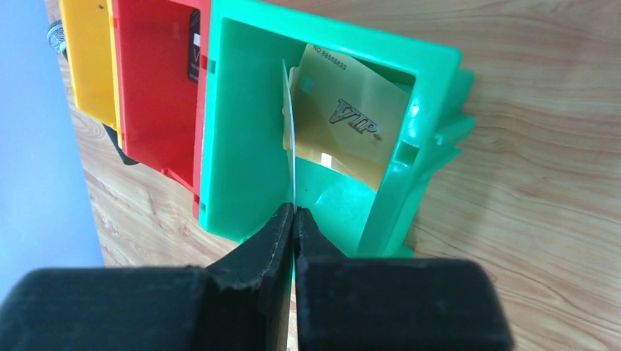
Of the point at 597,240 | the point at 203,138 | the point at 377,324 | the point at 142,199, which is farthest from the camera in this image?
the point at 142,199

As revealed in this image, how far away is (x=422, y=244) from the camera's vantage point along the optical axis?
19.8 cm

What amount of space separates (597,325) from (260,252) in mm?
171

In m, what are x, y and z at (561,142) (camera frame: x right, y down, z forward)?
(0.115, -0.014, 0.141)

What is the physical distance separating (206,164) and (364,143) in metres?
0.09

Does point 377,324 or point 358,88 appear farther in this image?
point 358,88

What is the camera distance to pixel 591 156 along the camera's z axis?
136 millimetres

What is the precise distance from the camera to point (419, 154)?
105mm

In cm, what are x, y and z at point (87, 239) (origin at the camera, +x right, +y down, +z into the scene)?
(-52.5, 15.7, 74.4)

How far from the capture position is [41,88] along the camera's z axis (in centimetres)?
61.8

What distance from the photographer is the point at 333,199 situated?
23.2 centimetres

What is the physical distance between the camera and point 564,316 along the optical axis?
157 millimetres

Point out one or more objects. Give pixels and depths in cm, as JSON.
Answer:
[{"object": "square green plastic bin", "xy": [242, 110], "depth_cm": 18.3}, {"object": "thin gold plastic card", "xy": [287, 123], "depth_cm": 19.9}]

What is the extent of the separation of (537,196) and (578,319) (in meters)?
0.07

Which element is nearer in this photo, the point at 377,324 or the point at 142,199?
the point at 377,324

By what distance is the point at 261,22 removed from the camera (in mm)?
134

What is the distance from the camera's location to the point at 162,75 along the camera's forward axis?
26.2 centimetres

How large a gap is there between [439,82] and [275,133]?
0.14m
